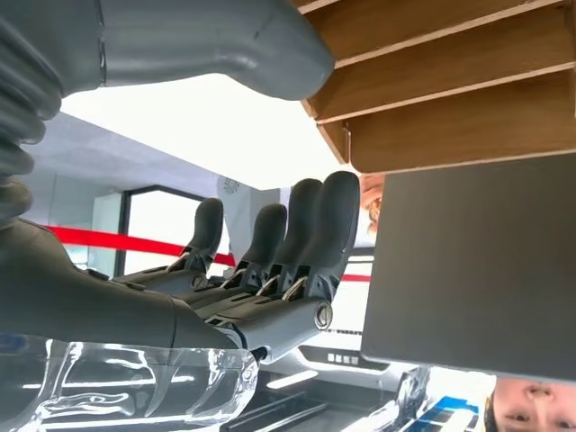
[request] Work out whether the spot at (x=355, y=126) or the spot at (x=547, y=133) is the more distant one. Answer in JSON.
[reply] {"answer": "spot at (x=355, y=126)"}
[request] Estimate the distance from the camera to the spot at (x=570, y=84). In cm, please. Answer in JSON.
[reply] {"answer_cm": 14.9}
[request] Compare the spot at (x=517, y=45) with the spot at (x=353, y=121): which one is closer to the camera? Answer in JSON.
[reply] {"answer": "spot at (x=517, y=45)"}
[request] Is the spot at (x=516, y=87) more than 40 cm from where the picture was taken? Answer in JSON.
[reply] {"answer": false}
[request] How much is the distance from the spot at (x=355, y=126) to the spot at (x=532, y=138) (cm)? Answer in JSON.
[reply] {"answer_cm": 7.8}
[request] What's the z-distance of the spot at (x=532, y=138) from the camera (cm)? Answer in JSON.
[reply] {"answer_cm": 15.3}
